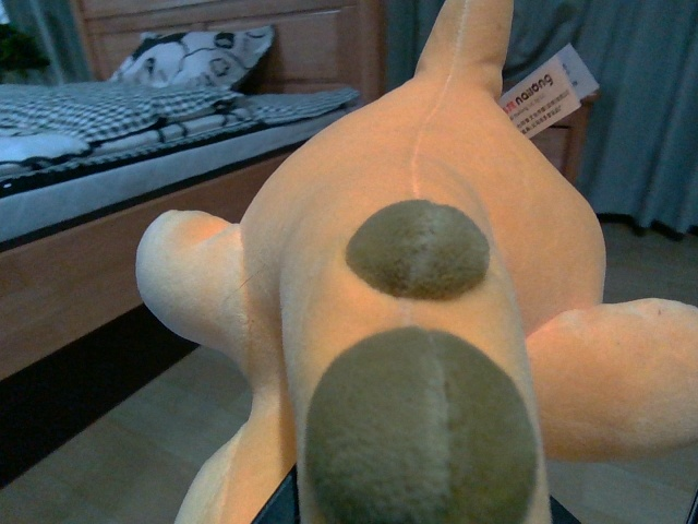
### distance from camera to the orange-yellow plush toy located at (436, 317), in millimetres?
I'd say 64 millimetres.

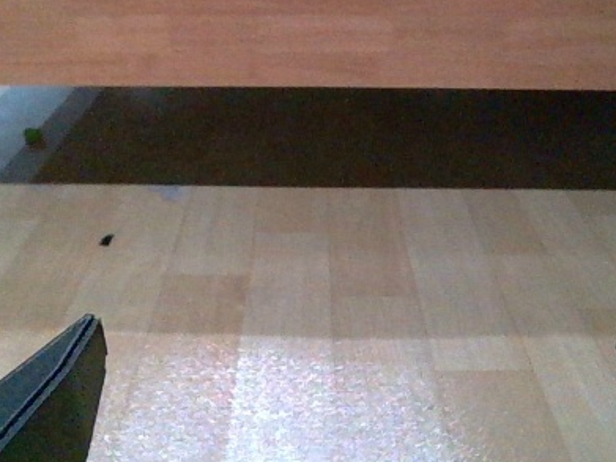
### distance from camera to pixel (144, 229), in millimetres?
I'd say 1101 millimetres.

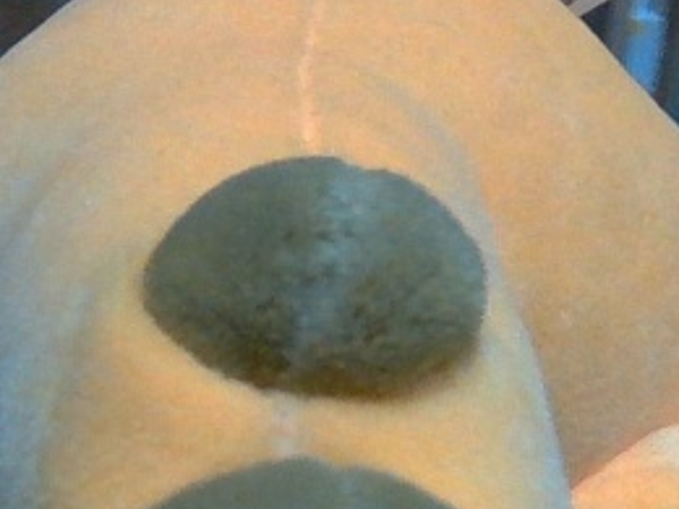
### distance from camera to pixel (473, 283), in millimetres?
I'd say 71 millimetres.

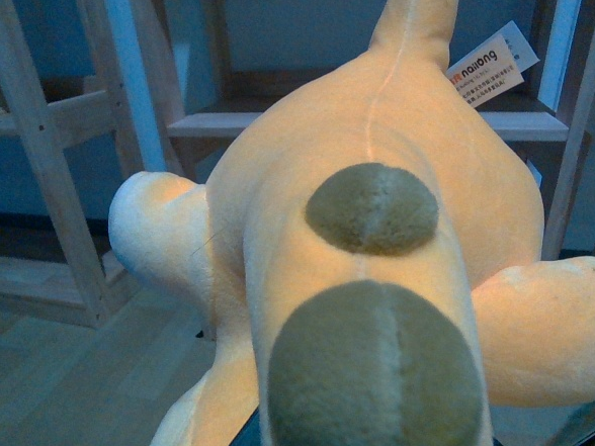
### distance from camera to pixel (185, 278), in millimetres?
I'd say 132 millimetres.

